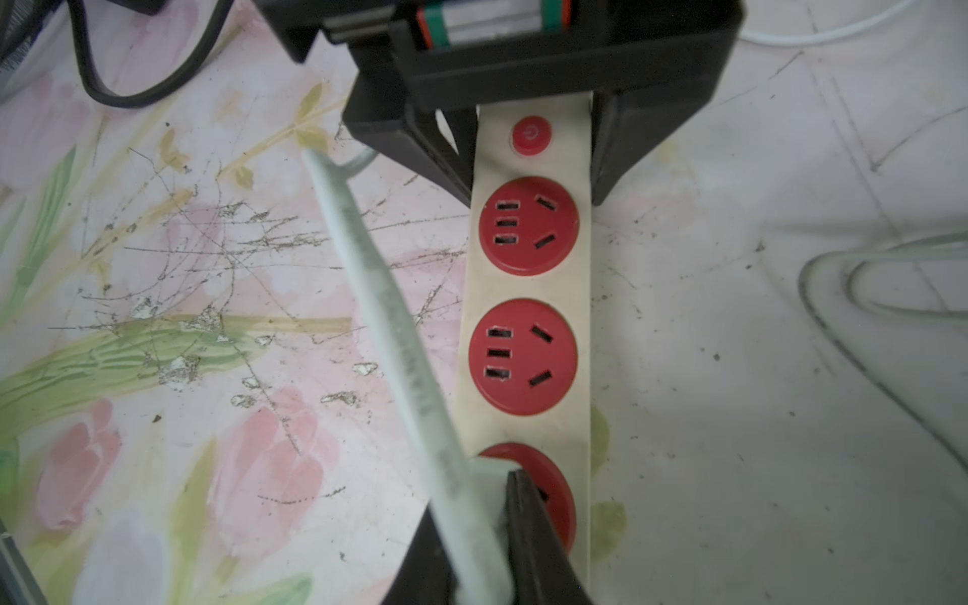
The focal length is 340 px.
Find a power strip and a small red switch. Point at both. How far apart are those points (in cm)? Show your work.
Power strip: at (528, 287), depth: about 11.9 cm
Small red switch: at (530, 135), depth: about 13.3 cm
Gap in the image plane: about 5.6 cm
Depth gap = 13.3 - 11.9 = 1.4 cm
Distance = sqrt(gap in the image plane^2 + depth gap^2) = sqrt(5.6^2 + 1.4^2) = 5.8 cm
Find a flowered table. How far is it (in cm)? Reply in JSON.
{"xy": [733, 393], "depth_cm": 12.7}
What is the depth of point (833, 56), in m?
0.144
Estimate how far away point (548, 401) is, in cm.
10.7
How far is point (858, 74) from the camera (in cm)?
14.0
